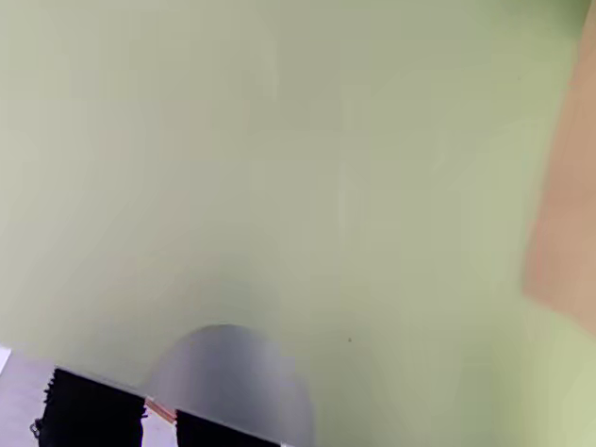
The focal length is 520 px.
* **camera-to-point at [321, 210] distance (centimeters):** 12.2
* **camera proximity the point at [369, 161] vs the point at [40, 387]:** point at [369, 161]
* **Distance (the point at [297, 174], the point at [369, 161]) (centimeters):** 1.8
